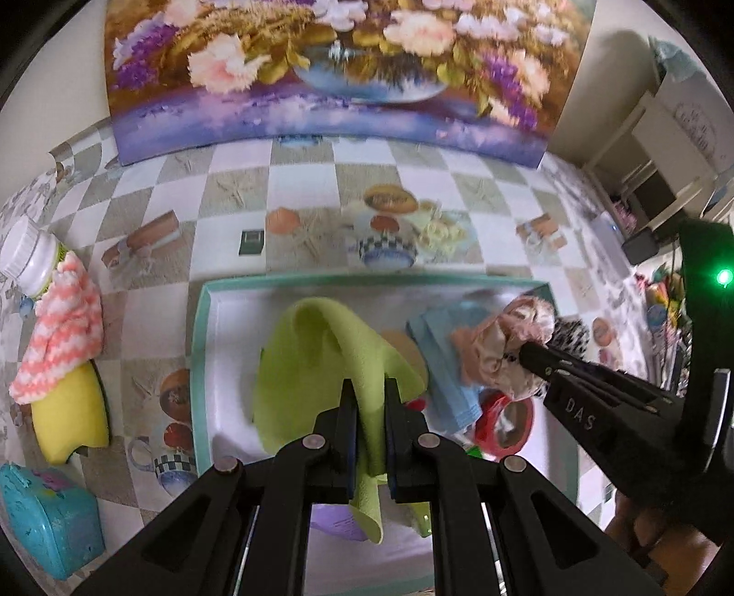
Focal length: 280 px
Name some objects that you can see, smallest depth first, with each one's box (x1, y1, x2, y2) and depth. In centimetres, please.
purple plastic object: [310, 504, 367, 541]; 13.2 cm
pink satin scrunchie: [450, 296, 555, 401]; 17.6 cm
red tape roll: [474, 392, 534, 459]; 17.8 cm
white tray: [191, 274, 578, 596]; 19.0 cm

